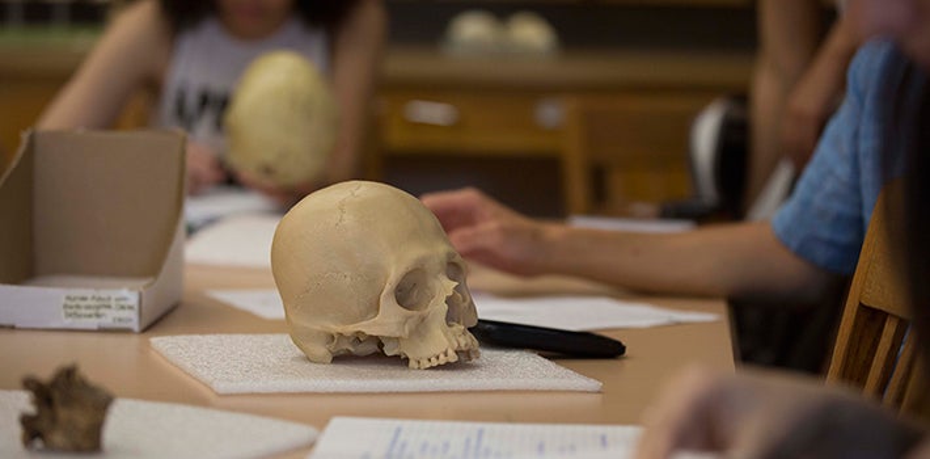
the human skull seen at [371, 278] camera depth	5 ft
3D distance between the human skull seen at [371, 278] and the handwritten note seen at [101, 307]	1 ft
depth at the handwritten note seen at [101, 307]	6 ft
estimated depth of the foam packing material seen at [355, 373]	5 ft
